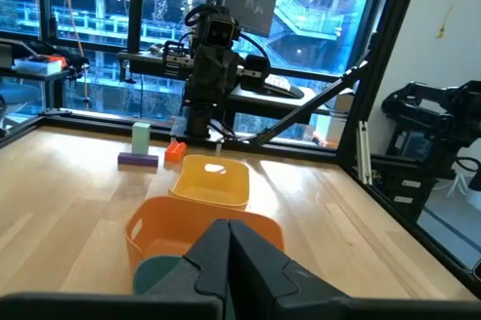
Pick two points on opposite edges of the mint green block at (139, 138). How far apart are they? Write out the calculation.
Actual size ≈ 6.0 cm
Edge pixels: (139, 153), (141, 123)
Size in pixels = √((141 − 139)² + (153 − 123)²) = 30 px
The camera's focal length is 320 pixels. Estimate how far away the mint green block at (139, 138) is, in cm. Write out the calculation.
Depth = focal length × actual size ÷ size in pixels = 320 × 6.0 ÷ 30 = 64.0 cm
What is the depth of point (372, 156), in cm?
79.1
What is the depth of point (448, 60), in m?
2.642
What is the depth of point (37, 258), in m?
0.343
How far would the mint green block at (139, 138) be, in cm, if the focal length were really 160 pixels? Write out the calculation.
Depth = focal length × actual size ÷ size in pixels = 160 × 6.0 ÷ 30 = 32.0 cm
